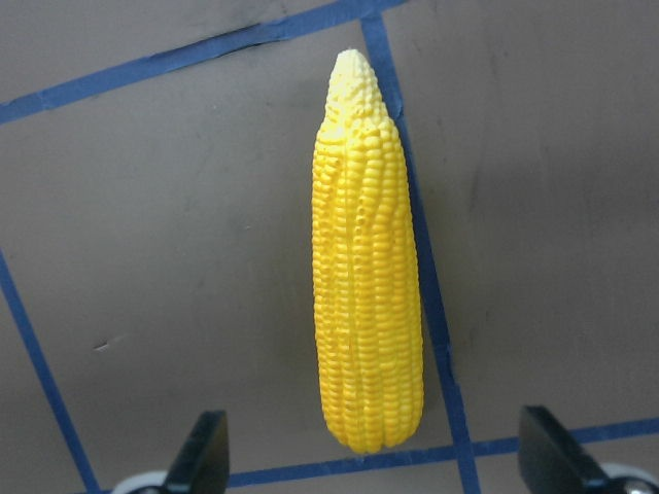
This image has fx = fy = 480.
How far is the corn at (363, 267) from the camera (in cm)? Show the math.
Real size ≈ 18.4 cm
Edge pixels: (352, 49), (374, 451)
Size in pixels = √((374 - 352)² + (451 - 49)²) = 403 px
Depth = focal length × real size / size in pixels = 480 × 18.4 / 403 = 21.9 cm
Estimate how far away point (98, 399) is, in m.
0.293
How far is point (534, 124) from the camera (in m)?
0.223
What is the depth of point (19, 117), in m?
0.253
